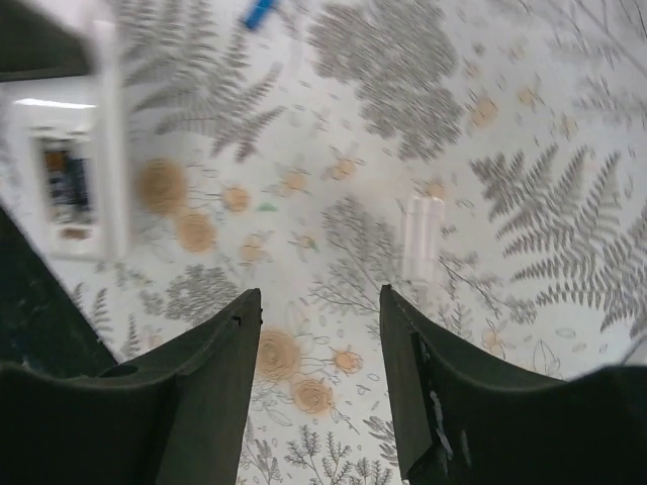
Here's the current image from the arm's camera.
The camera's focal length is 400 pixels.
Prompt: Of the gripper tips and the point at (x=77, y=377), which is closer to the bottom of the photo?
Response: the point at (x=77, y=377)

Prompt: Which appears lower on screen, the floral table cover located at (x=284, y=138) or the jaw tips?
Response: the jaw tips

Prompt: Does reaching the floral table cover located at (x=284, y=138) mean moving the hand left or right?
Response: left

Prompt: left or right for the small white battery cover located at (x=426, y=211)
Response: right

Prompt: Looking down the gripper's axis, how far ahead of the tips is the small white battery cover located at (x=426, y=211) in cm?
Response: approx. 10.6cm

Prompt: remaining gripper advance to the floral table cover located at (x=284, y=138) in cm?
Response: approx. 14.8cm

